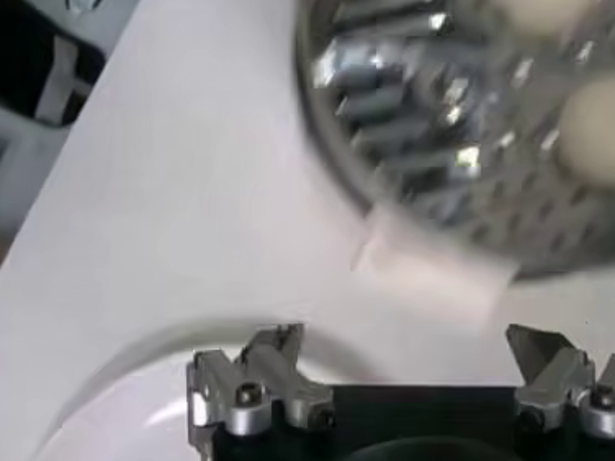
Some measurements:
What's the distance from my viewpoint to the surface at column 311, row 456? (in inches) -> 5.4 inches
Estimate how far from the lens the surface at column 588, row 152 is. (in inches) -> 13.0 inches
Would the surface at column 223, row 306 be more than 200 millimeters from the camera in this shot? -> Yes
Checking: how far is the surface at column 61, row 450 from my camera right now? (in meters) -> 0.440 meters
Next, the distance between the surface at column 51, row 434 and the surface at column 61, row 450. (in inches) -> 0.9 inches
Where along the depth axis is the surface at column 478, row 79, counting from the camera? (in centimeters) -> 35.5 centimeters
